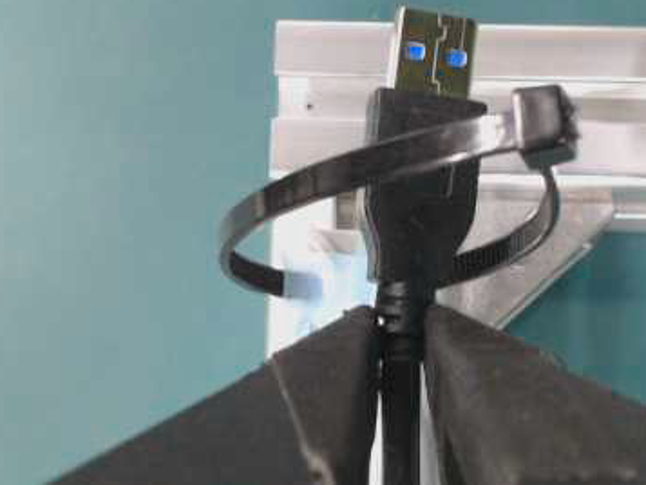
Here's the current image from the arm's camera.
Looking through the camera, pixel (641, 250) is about 22.1 cm away.
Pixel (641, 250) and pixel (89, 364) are 10.6 cm apart.
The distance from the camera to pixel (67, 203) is 23.0 cm.
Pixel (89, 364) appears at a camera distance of 22.0 cm.
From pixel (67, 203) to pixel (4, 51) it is 3.6 cm.
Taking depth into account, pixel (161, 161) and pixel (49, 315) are 3.7 cm apart.
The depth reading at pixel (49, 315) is 22.3 cm.
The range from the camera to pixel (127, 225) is 22.8 cm.
